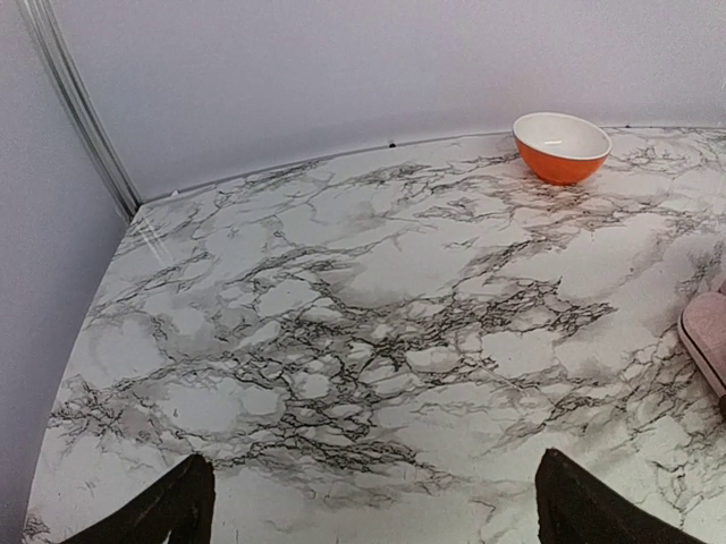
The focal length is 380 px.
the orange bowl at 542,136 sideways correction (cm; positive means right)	+21
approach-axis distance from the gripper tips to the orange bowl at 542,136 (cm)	39
